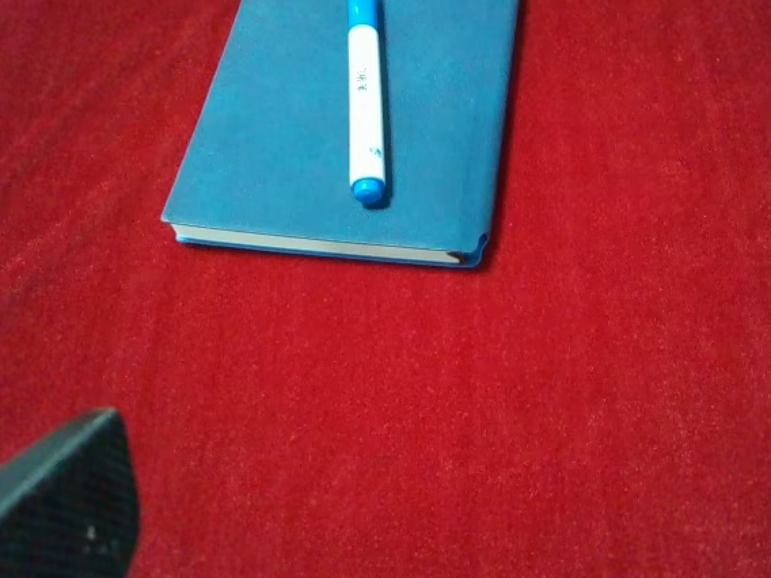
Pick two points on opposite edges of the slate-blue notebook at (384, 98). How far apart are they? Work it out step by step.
Actual span ≈ 15.1 cm
Edge pixels: (212, 82), (504, 110)
Span in pixels = √((504 - 212)² + (110 - 82)²) = 293 px
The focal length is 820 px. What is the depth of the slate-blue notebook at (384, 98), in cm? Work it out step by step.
Depth = focal length × actual span / span in pixels = 820 × 15.1 / 293 = 42.3 cm
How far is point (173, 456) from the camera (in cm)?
10.3
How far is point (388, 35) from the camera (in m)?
0.441
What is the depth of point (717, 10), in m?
0.465
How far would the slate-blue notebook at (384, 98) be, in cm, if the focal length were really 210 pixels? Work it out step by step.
Depth = focal length × actual span / span in pixels = 210 × 15.1 / 293 = 10.8 cm
